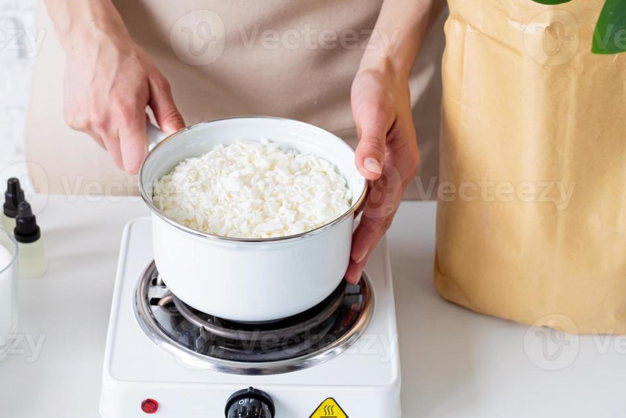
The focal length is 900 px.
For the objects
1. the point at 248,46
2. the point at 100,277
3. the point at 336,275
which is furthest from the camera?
the point at 248,46

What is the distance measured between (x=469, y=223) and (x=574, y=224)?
0.39ft

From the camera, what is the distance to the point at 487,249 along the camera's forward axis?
1072 millimetres

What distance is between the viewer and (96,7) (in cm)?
121

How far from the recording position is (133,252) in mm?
1102

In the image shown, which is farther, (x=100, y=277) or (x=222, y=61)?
(x=222, y=61)

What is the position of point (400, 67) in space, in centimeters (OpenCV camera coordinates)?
(12, -19, 122)

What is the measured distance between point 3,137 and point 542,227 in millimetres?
1430

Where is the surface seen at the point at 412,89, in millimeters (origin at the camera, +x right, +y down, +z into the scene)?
(157, -190, 1450)

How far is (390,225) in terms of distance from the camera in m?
1.23

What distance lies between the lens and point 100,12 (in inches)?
47.5

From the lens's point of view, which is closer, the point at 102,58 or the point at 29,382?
the point at 29,382

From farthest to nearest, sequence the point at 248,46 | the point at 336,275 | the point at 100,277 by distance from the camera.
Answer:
the point at 248,46
the point at 100,277
the point at 336,275

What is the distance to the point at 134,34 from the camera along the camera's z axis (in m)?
1.36

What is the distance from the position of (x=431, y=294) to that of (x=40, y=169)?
0.70 meters

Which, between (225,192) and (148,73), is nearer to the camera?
(225,192)

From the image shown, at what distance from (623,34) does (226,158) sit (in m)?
0.43

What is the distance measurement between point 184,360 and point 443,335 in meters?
0.33

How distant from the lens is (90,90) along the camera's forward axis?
114 centimetres

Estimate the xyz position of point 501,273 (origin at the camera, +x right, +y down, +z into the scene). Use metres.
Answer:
(0.22, 0.08, 1.07)

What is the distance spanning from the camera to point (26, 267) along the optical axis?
112 centimetres

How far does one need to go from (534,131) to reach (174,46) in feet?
1.99

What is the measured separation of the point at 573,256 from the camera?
104 cm
